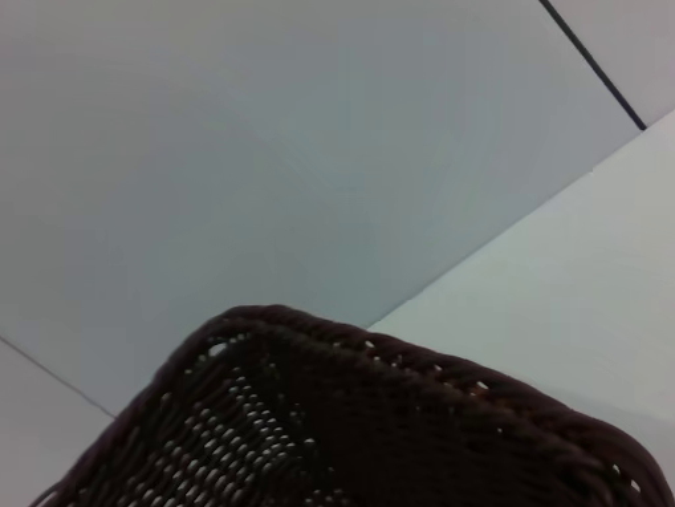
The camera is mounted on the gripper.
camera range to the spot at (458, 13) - 42.4 cm
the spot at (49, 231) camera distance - 47.9 cm
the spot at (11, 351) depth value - 52.1 cm
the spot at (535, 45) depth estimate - 43.4 cm
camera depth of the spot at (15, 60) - 43.1 cm
